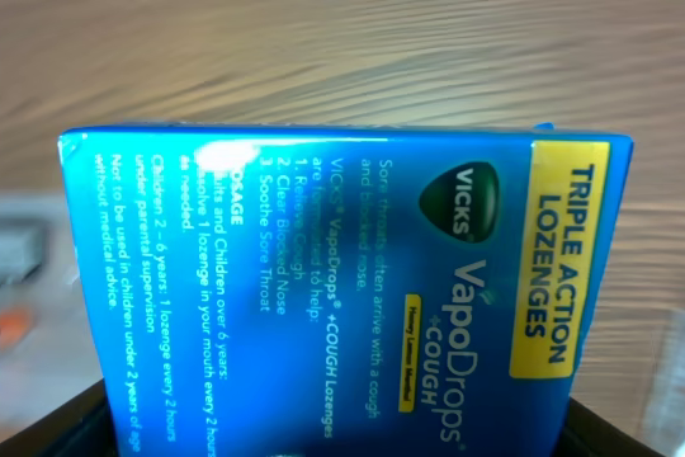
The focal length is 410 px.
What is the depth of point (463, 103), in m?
0.301
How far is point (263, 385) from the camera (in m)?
0.062
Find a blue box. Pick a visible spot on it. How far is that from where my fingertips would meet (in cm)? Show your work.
Where the fingertips would meet: at (321, 378), depth ≈ 9.5 cm
Blue box: at (341, 273), depth ≈ 5.7 cm
Forward = object depth - fingertip depth = 5.7 - 9.5 = -3.8 cm
Right of the fingertips ≈ 0.3 cm
Down from the fingertips ≈ -2.8 cm
Total distance = √(forward² + right² + down²) = √((-3.8)² + 0.3² + (-2.8)²) = 4.7 cm
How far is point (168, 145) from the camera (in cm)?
5.4
